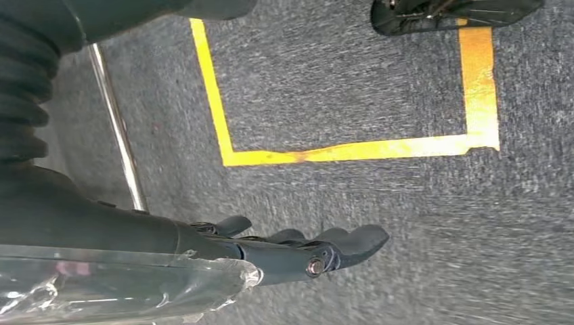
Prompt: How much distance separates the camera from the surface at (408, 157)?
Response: 25.1 cm

